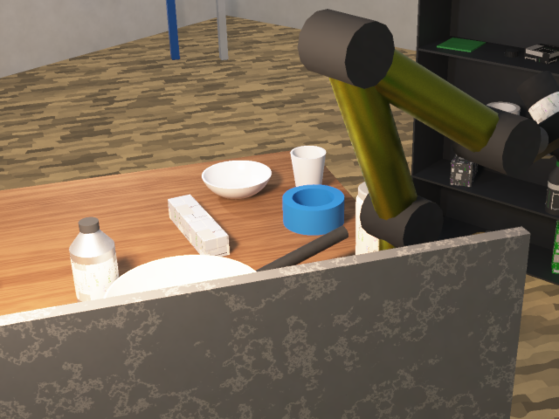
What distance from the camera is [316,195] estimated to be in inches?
62.04

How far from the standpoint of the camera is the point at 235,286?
0.960 meters

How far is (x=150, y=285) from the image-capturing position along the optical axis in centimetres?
133.8

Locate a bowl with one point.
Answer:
[237,178]

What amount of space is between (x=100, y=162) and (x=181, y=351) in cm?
256.7

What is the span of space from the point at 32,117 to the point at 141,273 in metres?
2.837

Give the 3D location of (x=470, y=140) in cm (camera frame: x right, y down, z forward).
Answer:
(24.1, -8.8, 107.8)

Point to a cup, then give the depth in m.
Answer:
(308, 164), 1.618 m

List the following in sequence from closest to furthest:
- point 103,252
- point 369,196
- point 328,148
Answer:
point 369,196, point 103,252, point 328,148

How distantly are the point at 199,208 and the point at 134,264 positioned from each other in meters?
0.170

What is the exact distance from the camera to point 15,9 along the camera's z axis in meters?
4.497

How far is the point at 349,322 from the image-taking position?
40.40 inches

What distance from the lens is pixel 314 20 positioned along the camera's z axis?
39.20 inches

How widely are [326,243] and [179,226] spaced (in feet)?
1.033

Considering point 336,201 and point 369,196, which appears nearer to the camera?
point 369,196

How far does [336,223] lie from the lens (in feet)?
4.973

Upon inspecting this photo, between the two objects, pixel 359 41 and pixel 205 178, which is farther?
pixel 205 178

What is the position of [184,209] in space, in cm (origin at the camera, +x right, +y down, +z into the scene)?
(-16.9, 0.1, 152.6)

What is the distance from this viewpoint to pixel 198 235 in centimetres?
143.9
